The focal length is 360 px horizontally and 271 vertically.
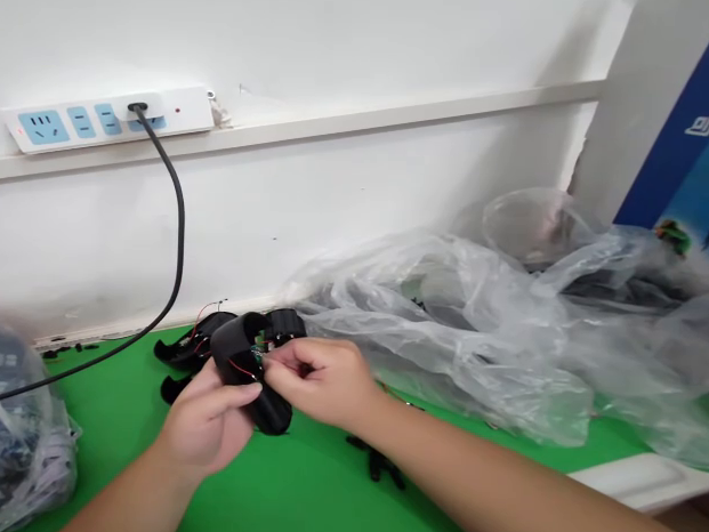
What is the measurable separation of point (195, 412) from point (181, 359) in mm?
215

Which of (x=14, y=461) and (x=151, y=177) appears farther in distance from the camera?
(x=151, y=177)

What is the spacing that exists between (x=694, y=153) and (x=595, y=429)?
1.217ft

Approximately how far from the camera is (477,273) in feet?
1.633

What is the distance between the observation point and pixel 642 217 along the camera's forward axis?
1.813ft

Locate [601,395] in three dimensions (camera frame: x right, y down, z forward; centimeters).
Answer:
(22.5, 16.4, 43.6)

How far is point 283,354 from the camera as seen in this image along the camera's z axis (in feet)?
1.034

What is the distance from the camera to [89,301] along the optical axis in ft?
1.412

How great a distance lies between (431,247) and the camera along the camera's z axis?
1.687ft

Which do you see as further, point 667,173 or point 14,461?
point 667,173

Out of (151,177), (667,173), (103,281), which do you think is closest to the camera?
(151,177)

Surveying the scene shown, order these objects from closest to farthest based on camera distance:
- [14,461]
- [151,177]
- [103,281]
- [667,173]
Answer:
[14,461], [151,177], [103,281], [667,173]

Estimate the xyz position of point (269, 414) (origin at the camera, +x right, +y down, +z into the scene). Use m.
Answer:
(-0.073, 0.168, 0.305)

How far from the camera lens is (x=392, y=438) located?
11.50 inches

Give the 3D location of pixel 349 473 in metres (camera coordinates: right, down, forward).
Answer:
(-0.008, 0.248, 0.345)

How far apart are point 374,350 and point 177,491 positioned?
0.280m

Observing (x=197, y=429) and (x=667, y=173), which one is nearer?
(x=197, y=429)

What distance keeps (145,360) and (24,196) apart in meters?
0.310

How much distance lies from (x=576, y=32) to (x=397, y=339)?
0.486m

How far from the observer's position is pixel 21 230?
0.320 m

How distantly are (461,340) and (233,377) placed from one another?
19.7cm

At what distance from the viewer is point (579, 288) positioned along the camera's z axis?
53.4cm

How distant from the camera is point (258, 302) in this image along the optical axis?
1.835 feet
